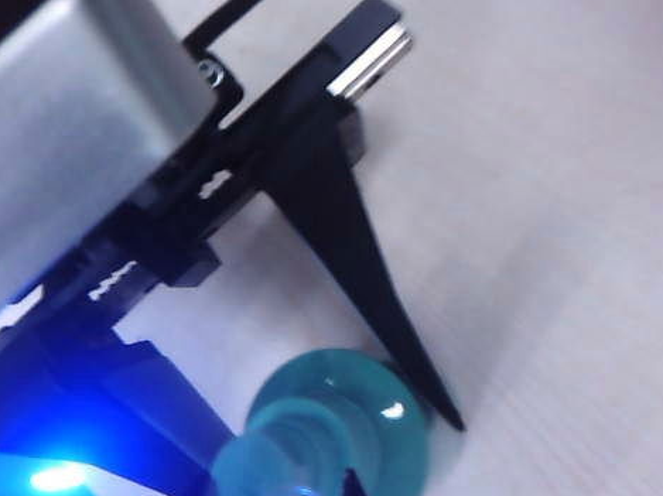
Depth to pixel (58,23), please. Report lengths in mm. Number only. 73
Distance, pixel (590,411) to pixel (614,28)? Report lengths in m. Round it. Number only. 0.13
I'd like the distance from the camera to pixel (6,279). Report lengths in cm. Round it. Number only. 8
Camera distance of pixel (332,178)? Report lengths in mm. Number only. 149
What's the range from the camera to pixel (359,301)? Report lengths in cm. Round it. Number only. 16
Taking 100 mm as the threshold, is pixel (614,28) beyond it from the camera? yep
